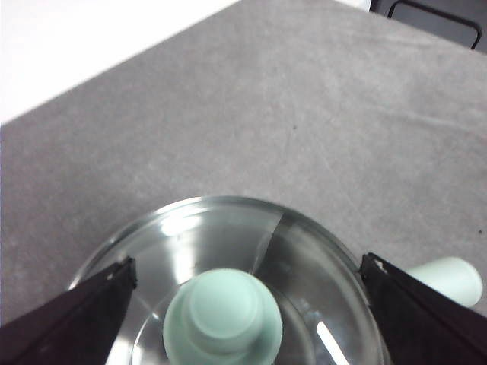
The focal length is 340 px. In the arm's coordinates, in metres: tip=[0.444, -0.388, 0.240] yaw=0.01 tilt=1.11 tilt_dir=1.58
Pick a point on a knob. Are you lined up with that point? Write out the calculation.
Knob: pixel (222, 320)
Going straight down, the gripper lands at: (252, 291)
Error right in the image ≈ -0.011 m
Error up in the image ≈ -0.012 m
Image right, in the arm's axes = (cos(yaw), sin(yaw)) = (cos(0.01), sin(0.01)) = (1.000, 0.010)
Image up, in the arm's axes = (-sin(yaw), cos(yaw)) = (-0.010, 1.000)
Move = error right × image right + error up × image up = -0.011 × (1.000, 0.010) + (-0.012) × (-0.010, 1.000) = (-0.011, -0.012) m
New position = tip + move = (0.444, -0.388) + (-0.011, -0.012) = (0.433, -0.400) m
Distance to move = √((-0.011)² + (-0.012)²) = 0.016 m
Lined up (within 0.02 m)? 0.016 < 0.02, so yes
